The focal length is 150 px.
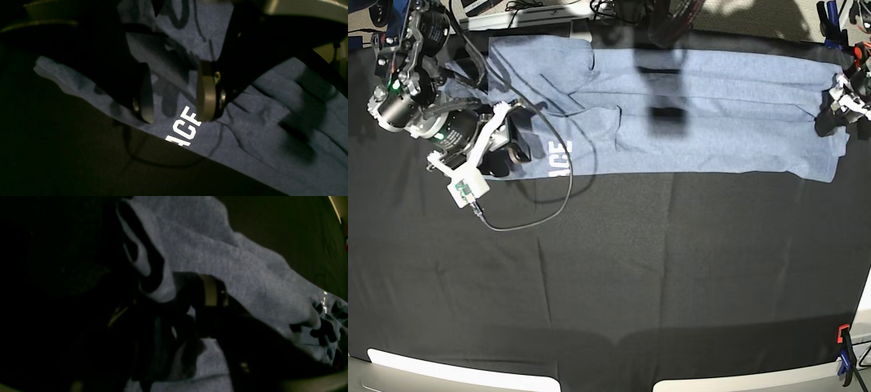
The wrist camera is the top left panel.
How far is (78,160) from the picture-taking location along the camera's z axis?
0.632ft
